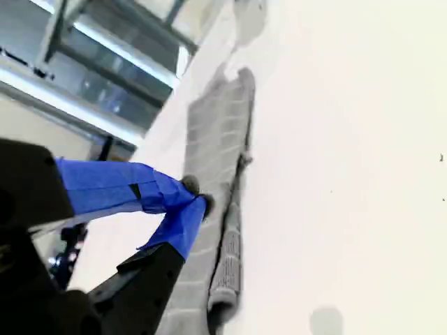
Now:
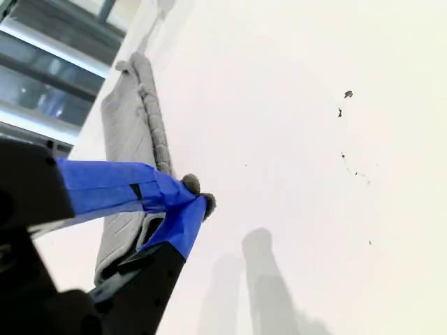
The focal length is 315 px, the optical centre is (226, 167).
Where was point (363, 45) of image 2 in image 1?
out of view
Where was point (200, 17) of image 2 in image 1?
[283, 44]
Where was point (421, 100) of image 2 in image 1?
out of view
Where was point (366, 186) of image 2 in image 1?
out of view
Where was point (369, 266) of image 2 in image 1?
out of view
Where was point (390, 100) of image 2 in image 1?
out of view
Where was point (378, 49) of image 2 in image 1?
out of view
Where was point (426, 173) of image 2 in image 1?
out of view
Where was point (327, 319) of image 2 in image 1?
out of view
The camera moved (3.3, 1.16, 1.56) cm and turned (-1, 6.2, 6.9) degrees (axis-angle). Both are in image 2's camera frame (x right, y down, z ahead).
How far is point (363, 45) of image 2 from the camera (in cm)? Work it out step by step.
Same point in image 1: out of view, so can't triangulate
Depth ≈ 13.9 cm
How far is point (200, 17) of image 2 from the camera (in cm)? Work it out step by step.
Same point in image 1: (283, 44)
Lens distortion: small
With the camera's turn undone = (283, 44) rotated by (1, -6.2, -6.9) degrees = (233, 35)
Parallax in x = 233 - 200 = 33 px
Pixels from centre = 233 - 226 = 7 px
Depth = (focal length · move right - pixels from centre · move ahead) / parallax = (315 · 3.3 - 7 · 1.56) / 33 = (1039.5 - 10.92) / 33 = 1028.58 / 33 = 31.2 cm
